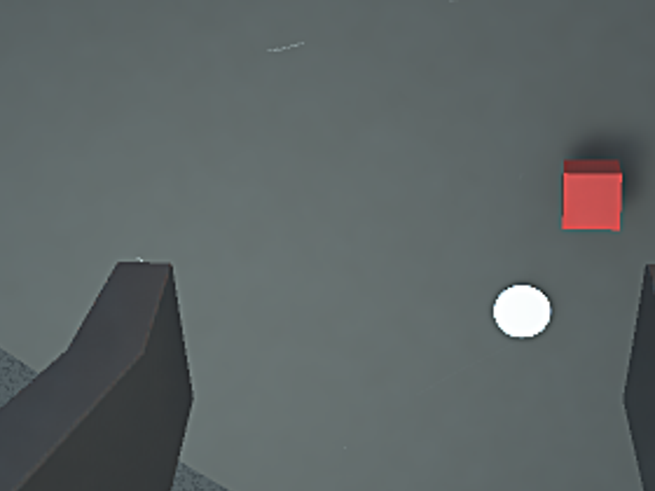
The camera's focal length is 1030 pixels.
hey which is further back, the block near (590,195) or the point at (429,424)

the point at (429,424)

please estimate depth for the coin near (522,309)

about 0.452 m

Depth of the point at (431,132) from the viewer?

about 0.437 m

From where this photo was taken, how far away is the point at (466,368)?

about 0.469 m

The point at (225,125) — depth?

about 0.456 m

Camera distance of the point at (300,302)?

about 0.475 m

